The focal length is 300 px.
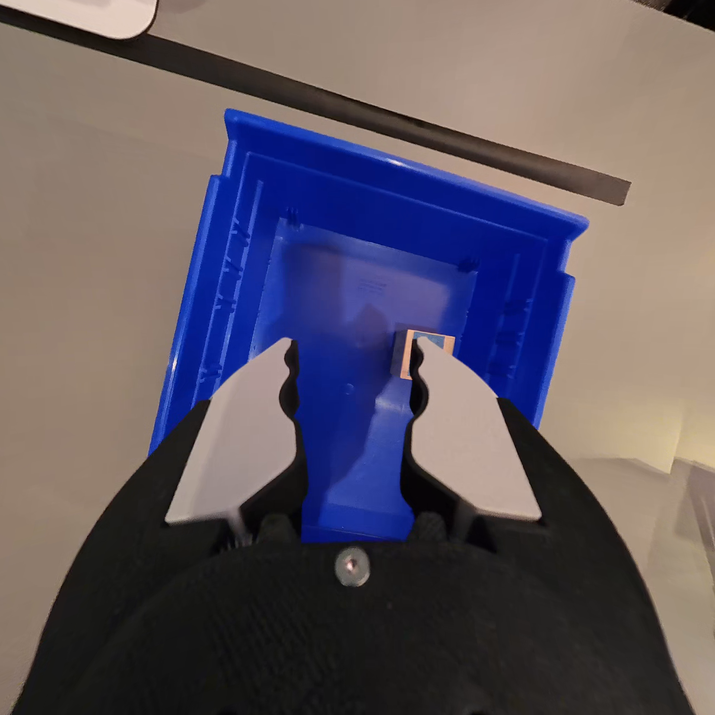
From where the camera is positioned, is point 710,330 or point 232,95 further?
point 710,330

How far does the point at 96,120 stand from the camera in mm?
239

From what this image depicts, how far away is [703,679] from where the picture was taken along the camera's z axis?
14.50 inches

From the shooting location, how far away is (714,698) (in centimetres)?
37.1

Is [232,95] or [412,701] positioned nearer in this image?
[412,701]

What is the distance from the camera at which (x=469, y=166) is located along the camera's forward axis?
0.891 feet

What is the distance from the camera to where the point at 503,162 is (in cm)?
27.4

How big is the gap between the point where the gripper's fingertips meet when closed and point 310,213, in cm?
14.4

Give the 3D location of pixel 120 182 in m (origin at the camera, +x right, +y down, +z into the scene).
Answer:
(-0.192, -0.142, 0.243)

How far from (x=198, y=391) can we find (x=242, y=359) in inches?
2.40

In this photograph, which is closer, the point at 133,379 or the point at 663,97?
the point at 133,379

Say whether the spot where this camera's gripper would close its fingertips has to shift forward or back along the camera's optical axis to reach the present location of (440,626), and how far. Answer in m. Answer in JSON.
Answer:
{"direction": "back", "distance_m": 0.102}

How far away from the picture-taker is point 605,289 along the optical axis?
0.292 metres

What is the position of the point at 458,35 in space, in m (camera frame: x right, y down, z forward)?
(0.089, -0.283, 0.263)

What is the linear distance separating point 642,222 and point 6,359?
0.577m

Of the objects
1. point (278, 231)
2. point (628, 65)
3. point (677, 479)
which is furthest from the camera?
point (677, 479)

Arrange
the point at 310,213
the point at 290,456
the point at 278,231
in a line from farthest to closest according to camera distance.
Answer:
the point at 278,231 > the point at 310,213 > the point at 290,456

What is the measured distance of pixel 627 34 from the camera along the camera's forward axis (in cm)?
27.8

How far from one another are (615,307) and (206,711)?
384 millimetres

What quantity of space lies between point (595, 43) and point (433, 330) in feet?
0.996

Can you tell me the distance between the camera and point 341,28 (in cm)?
25.3

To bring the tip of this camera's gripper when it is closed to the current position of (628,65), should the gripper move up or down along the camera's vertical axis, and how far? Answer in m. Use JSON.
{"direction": "up", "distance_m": 0.267}

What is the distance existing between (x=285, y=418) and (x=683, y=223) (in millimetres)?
428

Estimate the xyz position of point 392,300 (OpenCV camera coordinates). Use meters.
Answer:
(0.032, -0.051, 0.269)

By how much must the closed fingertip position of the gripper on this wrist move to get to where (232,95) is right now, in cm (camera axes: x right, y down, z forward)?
(-10.2, -21.1, 10.3)

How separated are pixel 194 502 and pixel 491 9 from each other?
422 millimetres

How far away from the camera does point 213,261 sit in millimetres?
170
